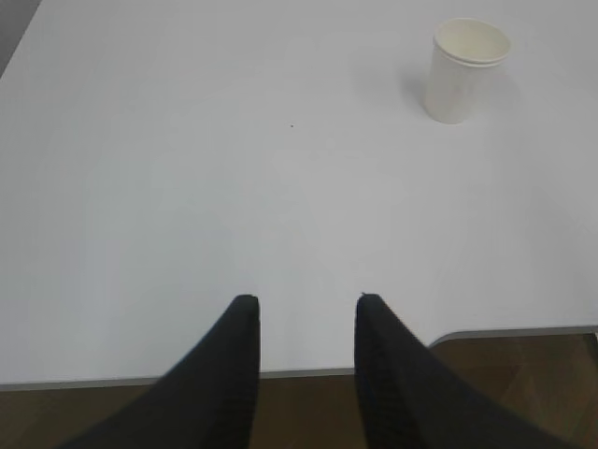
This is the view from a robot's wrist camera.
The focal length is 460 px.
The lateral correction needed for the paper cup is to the right.
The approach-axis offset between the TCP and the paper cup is 40 centimetres.
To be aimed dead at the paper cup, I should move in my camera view up.
